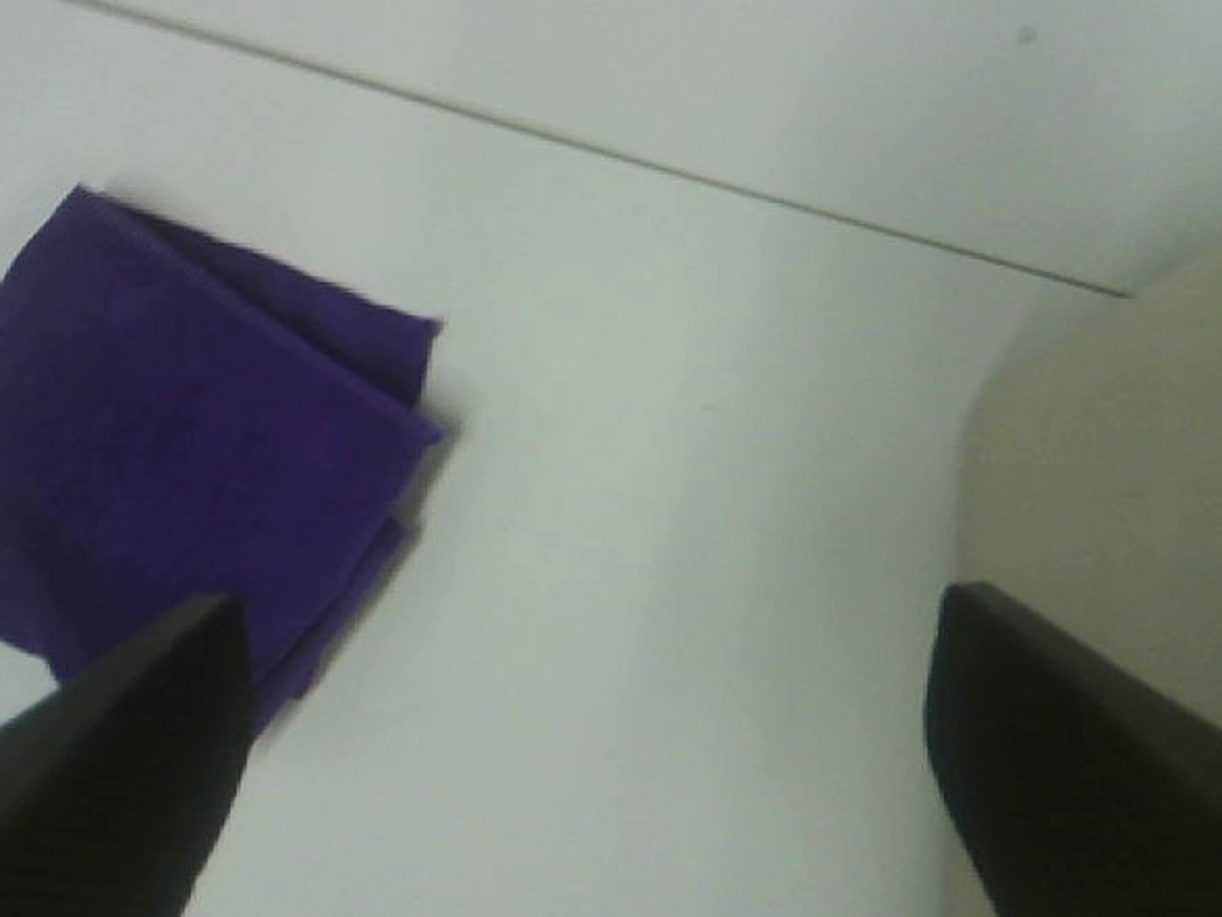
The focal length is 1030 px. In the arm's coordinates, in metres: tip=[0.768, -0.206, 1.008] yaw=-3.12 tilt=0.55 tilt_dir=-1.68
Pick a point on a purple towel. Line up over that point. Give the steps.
Purple towel: pixel (152, 455)
Spot straight below the gripper: (510, 614)
Offset right in the image ≈ -0.125 m
Offset up in the image ≈ 0.056 m
Image right, in the arm's axes = (cos(yaw), sin(yaw)) = (cos(-3.12), sin(-3.12)) = (-1.000, -0.022)
Image up, in the arm's axes = (-sin(yaw), cos(yaw)) = (0.022, -1.000)
Move = offset right × image right + offset up × image up = -0.125 × (-1.000, -0.022) + 0.056 × (0.022, -1.000) = (0.126, -0.053) m
New position = tip + move = (0.768, -0.206) + (0.126, -0.053) = (0.894, -0.259) m
Distance to move = √(0.126² + (-0.053)²) = 0.137 m
Lined up already (within 0.02 m)? 0.137 ≥ 0.02, so no
